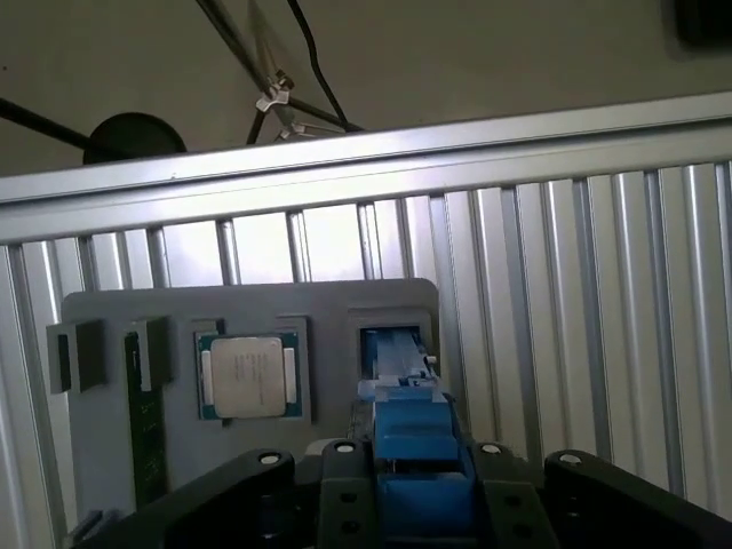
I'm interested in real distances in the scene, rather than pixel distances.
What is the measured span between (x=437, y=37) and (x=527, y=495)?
1165 millimetres

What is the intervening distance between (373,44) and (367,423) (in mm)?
1110

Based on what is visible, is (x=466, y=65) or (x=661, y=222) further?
(x=466, y=65)

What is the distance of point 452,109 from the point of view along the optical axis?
3.483 ft

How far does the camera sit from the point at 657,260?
0.851 ft

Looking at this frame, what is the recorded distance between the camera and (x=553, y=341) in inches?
10.14

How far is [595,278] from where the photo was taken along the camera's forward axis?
0.258m

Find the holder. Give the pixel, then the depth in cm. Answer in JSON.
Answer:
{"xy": [287, 301], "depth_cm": 24.5}

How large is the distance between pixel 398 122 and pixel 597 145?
0.857 metres

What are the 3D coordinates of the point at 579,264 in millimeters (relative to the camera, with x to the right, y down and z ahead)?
(123, -9, 259)

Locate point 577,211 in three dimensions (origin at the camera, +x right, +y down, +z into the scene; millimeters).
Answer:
(123, -41, 262)

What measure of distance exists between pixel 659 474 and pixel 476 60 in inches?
40.51

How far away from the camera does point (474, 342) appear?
0.257 m

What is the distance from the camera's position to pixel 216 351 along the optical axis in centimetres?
23.7

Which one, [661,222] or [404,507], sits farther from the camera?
[661,222]

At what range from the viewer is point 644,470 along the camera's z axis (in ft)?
0.844

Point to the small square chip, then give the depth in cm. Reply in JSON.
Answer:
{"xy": [249, 375], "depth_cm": 23.7}

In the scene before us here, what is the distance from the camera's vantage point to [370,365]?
229mm

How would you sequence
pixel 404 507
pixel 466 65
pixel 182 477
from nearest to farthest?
1. pixel 404 507
2. pixel 182 477
3. pixel 466 65
